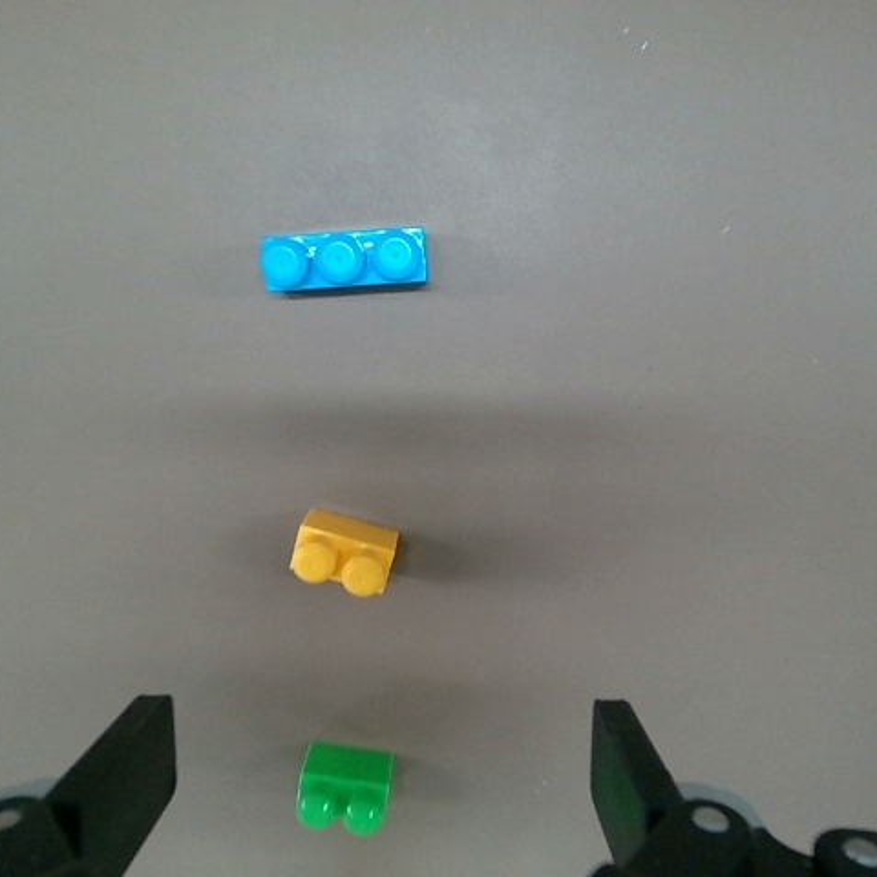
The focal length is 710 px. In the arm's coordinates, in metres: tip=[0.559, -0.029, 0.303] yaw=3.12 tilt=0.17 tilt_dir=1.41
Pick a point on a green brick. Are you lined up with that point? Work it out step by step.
Green brick: pixel (346, 781)
Going straight down, the gripper lands at: (425, 421)
Offset right in the image ≈ -0.060 m
Offset up in the image ≈ -0.246 m
Image right, in the arm's axes = (cos(yaw), sin(yaw)) = (cos(3.12), sin(3.12)) = (-1.000, 0.022)
Image up, in the arm's axes = (-sin(yaw), cos(yaw)) = (-0.022, -1.000)
Move = offset right × image right + offset up × image up = -0.060 × (-1.000, 0.022) + (-0.246) × (-0.022, -1.000) = (0.065, 0.245) m
New position = tip + move = (0.559, -0.029) + (0.065, 0.245) = (0.624, 0.216) m
Length of the move = √(0.065² + 0.245²) = 0.253 m
Lined up (within 0.02 m)? 0.253 ≥ 0.02, so no
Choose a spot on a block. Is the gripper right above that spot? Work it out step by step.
Block: pixel (375, 256)
Going straight down, the gripper lands at: (425, 421)
Offset right in the image ≈ -0.024 m
Offset up in the image ≈ 0.105 m
Image right, in the arm's axes = (cos(yaw), sin(yaw)) = (cos(3.12), sin(3.12)) = (-1.000, 0.022)
Image up, in the arm's axes = (-sin(yaw), cos(yaw)) = (-0.022, -1.000)
Move = offset right × image right + offset up × image up = -0.024 × (-1.000, 0.022) + 0.105 × (-0.022, -1.000) = (0.022, -0.106) m
New position = tip + move = (0.559, -0.029) + (0.022, -0.106) = (0.581, -0.135) m
Length of the move = √(0.022² + (-0.106)²) = 0.108 m
Lined up (within 0.02 m)? 0.108 ≥ 0.02, so no
